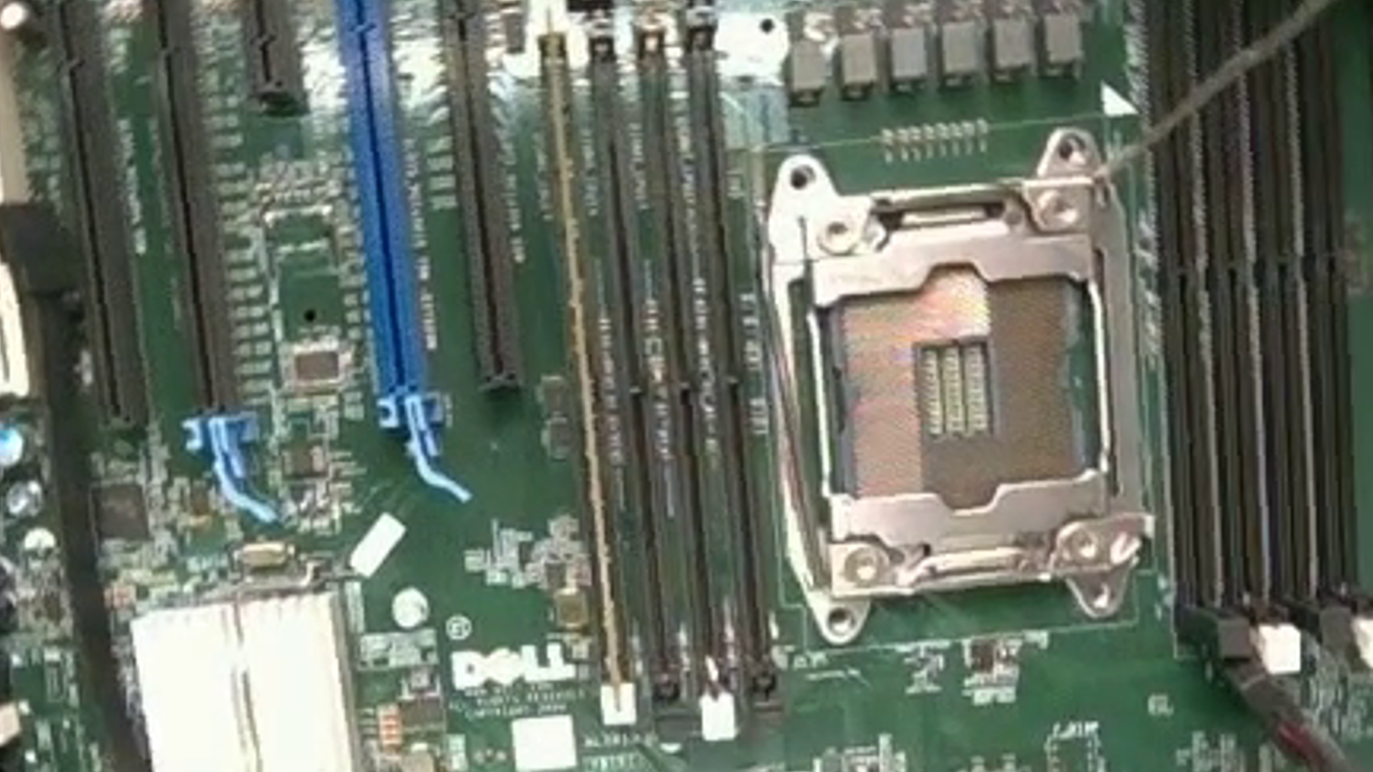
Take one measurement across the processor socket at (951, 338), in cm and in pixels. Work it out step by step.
Real size ~ 8.4 cm
Edge pixels: (939, 189), (973, 586)
Apparent size = sqrt((973 - 939)**2 + (586 - 189)**2) = 398 px
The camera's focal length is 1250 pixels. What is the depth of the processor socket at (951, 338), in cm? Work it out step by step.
Depth = focal length * real size / apparent size = 1250 * 8.4 / 398 = 26.4 cm
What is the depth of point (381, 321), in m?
0.262
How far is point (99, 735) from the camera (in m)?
0.283
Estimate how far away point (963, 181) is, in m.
0.264
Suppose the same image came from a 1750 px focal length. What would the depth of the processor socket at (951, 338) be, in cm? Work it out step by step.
Depth = focal length * real size / apparent size = 1750 * 8.4 / 398 = 36.9 cm
